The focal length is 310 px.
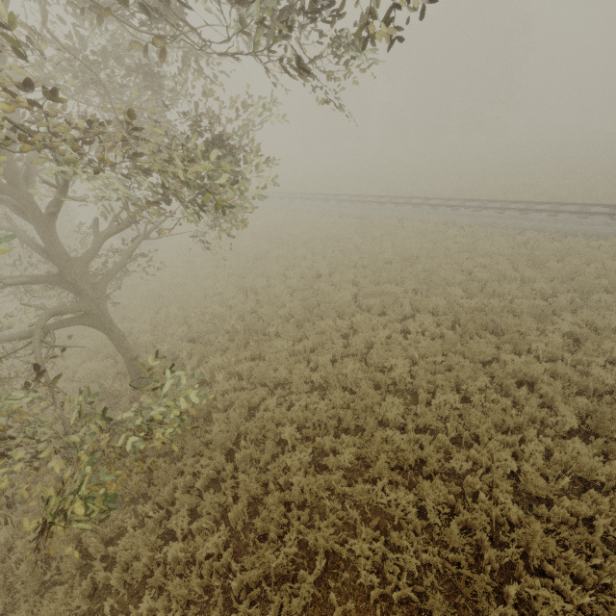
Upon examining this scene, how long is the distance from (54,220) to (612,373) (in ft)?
44.7

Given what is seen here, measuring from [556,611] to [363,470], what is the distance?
3.43m

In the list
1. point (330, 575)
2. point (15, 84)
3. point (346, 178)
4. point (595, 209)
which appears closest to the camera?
point (15, 84)

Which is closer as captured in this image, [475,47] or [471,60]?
[475,47]

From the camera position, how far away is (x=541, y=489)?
18.9 feet

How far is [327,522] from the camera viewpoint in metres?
5.80

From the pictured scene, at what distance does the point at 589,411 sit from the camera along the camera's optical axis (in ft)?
23.4

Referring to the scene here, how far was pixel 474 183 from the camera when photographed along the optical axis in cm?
2531

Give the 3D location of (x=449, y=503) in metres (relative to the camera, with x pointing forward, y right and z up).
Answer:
(5.90, 2.70, -3.75)

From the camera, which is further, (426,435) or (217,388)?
(217,388)

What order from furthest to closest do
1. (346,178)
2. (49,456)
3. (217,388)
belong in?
1. (346,178)
2. (217,388)
3. (49,456)

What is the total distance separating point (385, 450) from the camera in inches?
266

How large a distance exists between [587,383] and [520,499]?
12.5 ft

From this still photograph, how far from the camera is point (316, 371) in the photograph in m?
9.48

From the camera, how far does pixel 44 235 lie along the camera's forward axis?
22.8 feet

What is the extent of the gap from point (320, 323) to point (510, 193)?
1817 centimetres

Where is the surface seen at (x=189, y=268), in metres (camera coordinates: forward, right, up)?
(16.78, -6.48, 2.18)

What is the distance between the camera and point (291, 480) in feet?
20.7

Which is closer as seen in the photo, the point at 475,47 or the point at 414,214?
the point at 414,214

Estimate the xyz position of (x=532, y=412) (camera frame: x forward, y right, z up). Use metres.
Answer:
(7.14, 5.21, -2.42)

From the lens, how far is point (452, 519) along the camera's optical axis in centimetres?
547

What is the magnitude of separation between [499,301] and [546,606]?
7.88 metres
